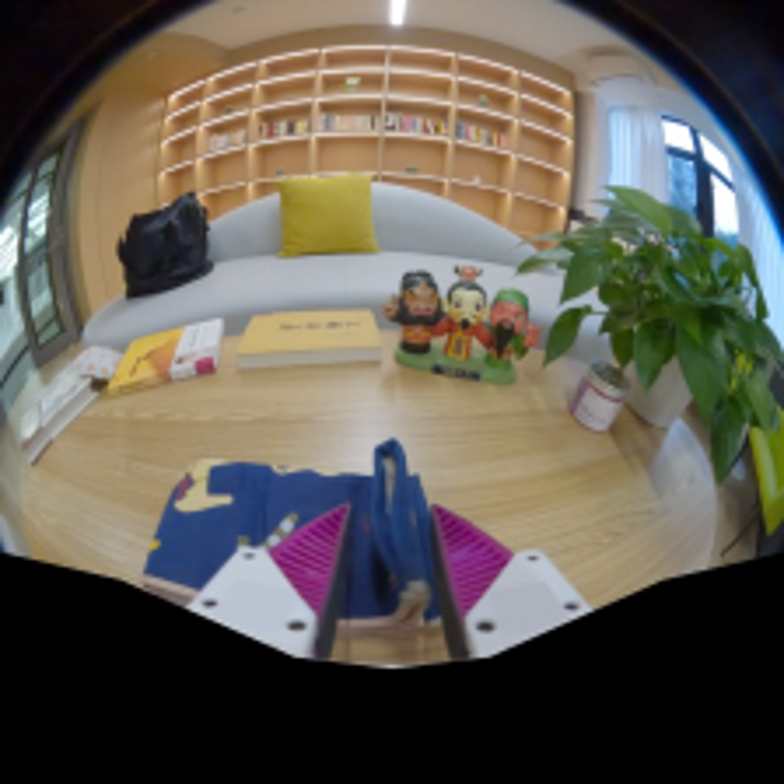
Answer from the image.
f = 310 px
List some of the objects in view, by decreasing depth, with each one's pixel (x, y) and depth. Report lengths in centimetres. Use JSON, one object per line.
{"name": "grey sofa", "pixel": [414, 229], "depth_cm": 122.4}
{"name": "yellow pillow", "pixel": [327, 215], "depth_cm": 106.6}
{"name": "black leather bag", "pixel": [162, 250], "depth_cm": 71.8}
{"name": "yellow and white book", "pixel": [274, 337], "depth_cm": 41.6}
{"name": "colorful figurine", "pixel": [463, 327], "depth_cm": 39.3}
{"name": "yellow and white book", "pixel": [180, 351], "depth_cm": 38.5}
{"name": "colorful figurine", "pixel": [418, 309], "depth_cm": 38.4}
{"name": "colorful figurine", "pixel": [509, 309], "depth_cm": 37.2}
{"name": "white jar", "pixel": [600, 393], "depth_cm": 31.5}

